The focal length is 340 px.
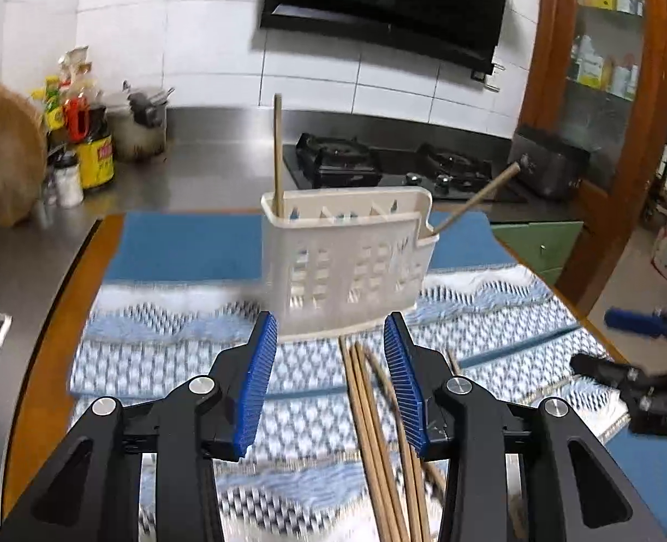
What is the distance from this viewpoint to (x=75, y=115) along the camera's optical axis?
19.28 inches

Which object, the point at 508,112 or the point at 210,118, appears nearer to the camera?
the point at 210,118

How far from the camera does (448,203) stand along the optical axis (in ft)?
2.723

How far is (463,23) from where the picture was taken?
89.5cm

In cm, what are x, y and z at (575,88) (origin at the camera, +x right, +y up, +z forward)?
(106.0, 75.1, 101.2)

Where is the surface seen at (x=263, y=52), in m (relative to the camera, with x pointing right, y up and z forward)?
(-0.220, 0.680, 0.879)

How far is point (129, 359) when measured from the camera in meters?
0.288

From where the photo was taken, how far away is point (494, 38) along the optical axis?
952 mm

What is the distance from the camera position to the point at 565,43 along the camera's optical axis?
956 mm

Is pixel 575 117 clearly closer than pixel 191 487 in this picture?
No

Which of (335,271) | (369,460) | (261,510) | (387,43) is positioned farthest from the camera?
(387,43)

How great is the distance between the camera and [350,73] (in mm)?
1001

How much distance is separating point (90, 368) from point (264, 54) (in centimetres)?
99.7

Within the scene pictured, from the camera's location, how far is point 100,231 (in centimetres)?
47.7

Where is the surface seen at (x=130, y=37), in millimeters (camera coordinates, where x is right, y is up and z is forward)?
(-633, 698, 704)

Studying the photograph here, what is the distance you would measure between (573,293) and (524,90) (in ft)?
3.090

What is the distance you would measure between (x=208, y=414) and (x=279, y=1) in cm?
108.2

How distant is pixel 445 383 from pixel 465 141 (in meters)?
1.410

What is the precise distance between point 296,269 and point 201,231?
0.253m

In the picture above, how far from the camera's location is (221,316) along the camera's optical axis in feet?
1.196

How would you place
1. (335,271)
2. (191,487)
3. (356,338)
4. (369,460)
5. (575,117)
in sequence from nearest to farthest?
(191,487) < (369,460) < (335,271) < (356,338) < (575,117)

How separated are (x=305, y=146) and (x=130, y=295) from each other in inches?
27.31

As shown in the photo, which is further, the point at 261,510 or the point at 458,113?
the point at 458,113
